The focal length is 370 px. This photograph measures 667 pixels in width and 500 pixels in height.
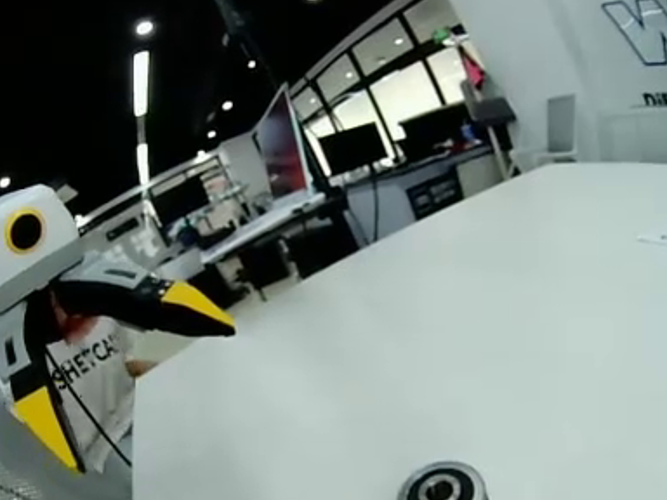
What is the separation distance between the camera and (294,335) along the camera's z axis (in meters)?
0.40

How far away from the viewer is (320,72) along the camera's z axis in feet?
13.90

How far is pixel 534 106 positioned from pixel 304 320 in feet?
7.18

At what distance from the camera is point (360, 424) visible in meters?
0.22

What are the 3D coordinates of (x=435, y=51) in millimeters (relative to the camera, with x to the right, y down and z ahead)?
(964, -1945, 3049)

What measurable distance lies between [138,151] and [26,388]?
455.6 centimetres

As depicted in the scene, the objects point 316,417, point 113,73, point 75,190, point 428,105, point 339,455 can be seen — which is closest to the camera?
point 339,455

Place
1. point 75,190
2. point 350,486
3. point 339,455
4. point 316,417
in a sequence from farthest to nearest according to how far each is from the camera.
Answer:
point 75,190
point 316,417
point 339,455
point 350,486

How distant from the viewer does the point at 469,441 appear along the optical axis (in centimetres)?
17.3

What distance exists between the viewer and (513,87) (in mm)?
1988

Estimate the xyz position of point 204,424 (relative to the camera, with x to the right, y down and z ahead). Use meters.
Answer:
(-0.116, 0.152, 0.285)

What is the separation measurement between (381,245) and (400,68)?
3.48 m

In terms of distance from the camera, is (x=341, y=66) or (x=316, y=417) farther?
(x=341, y=66)

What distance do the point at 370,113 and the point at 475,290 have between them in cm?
406.4

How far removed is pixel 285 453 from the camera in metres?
0.21

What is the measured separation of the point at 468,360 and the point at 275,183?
73.3 cm

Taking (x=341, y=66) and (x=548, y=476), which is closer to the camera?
(x=548, y=476)

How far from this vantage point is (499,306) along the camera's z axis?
11.96 inches

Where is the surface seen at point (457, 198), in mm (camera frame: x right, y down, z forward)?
(730, -330, 2094)

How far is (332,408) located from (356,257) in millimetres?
389

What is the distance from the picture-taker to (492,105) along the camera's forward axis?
2105 millimetres

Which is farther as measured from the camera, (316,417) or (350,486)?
(316,417)

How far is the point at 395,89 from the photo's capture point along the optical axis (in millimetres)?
3659
